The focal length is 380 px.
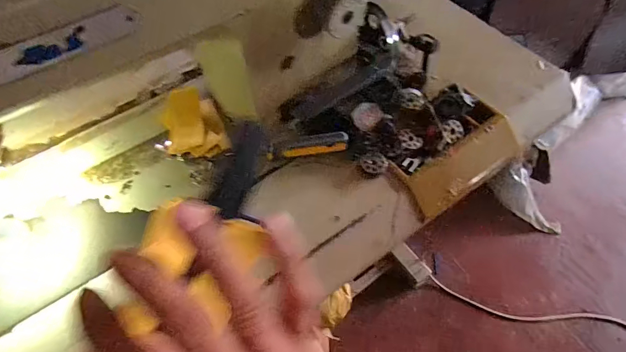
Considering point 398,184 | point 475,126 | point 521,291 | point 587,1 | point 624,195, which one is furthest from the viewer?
point 624,195

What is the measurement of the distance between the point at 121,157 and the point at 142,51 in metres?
0.185

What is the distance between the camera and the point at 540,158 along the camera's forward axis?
1.177 meters

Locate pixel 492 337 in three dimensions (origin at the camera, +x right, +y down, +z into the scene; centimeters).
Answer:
(48.2, 43.5, 102.3)

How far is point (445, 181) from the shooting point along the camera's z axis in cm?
38.7

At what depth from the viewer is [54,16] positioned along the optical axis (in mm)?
221

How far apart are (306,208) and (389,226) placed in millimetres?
82

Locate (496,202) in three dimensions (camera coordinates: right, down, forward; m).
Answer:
(0.571, 0.082, 1.179)

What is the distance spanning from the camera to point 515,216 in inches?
46.51

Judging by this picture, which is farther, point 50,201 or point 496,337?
point 496,337

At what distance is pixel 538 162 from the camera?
46.48 inches

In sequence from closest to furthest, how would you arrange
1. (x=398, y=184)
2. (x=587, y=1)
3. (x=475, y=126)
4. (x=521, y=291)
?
1. (x=398, y=184)
2. (x=475, y=126)
3. (x=587, y=1)
4. (x=521, y=291)

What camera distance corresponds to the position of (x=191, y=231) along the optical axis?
15.8 cm

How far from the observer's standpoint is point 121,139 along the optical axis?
425mm

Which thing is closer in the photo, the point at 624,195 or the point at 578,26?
the point at 578,26

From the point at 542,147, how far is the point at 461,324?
23.47 inches

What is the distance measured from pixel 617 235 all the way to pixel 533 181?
32.5 cm

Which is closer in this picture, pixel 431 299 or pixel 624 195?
pixel 431 299

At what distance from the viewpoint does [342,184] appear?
0.380m

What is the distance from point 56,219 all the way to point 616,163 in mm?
1586

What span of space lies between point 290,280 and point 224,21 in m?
0.206

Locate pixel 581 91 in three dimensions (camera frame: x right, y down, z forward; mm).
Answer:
(866, -273, 1226)

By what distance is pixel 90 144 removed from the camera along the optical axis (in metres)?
0.422
